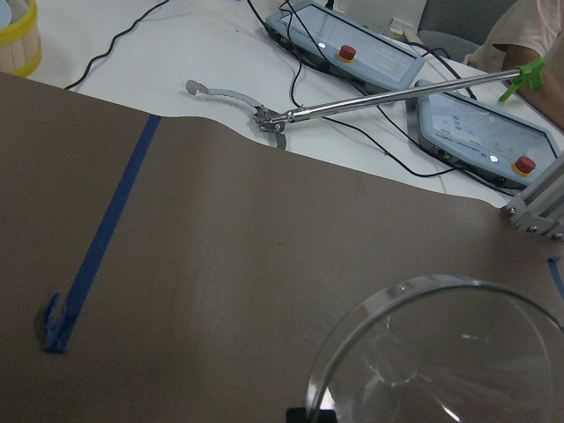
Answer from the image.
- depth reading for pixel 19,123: 12 inches
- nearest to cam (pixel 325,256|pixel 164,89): Pixel 325,256
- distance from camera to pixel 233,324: 10 inches
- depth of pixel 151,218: 11 inches
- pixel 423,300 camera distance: 8 inches
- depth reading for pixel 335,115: 26 inches
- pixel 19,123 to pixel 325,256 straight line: 10 inches
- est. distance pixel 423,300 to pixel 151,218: 7 inches
